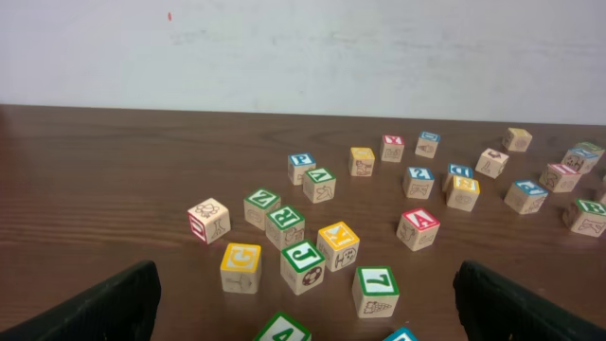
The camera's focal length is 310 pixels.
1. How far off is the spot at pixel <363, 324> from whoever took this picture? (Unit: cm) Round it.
The spot at pixel <363, 324> sits 25cm from the camera.
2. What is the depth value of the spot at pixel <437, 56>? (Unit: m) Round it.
The spot at pixel <437, 56> appears at a camera distance of 0.57m.
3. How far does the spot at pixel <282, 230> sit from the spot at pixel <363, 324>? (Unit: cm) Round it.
The vector from the spot at pixel <363, 324> to the spot at pixel <282, 230> has a length of 11cm.
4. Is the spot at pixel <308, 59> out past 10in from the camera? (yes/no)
yes
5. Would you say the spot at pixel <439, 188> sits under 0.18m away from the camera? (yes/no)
no
